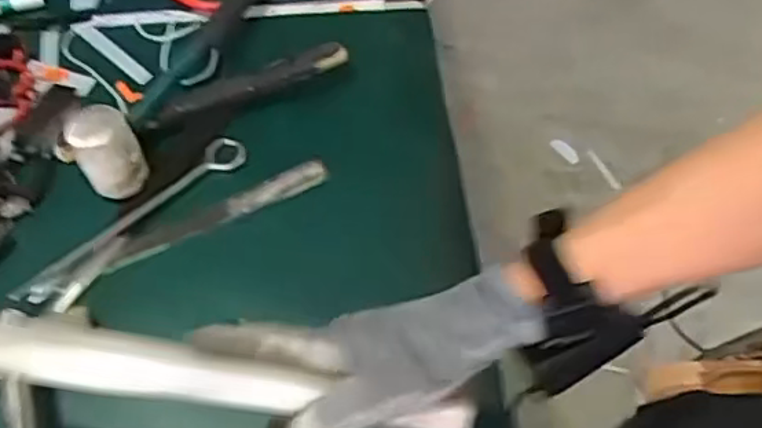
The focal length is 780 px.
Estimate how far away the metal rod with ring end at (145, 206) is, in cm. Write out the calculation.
Edge pixels: (11, 301), (241, 142)
Physical size ~ 23.1 cm
Apparent size = sqrt((241 - 11)**2 + (301 - 142)**2) = 280 px
Distance = focal length * physical size / apparent size = 780 * 23.1 / 280 = 64.3 cm
